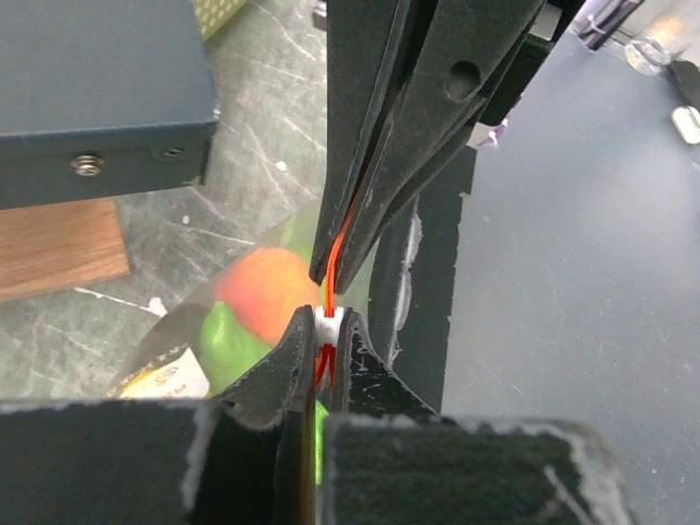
Order the spot at 340,161 and the spot at 439,214 by distance to the camera: which is closest?
the spot at 340,161

Depth order question: does the spot at 422,489 come after the spot at 563,196 going away from the camera? (yes/no)
no

Tell me which of the spot at 165,210 and the spot at 304,28 sits nearer to the lens.
the spot at 165,210

Tell me the distance between the spot at 563,196 and the spot at 165,210.
0.446 meters

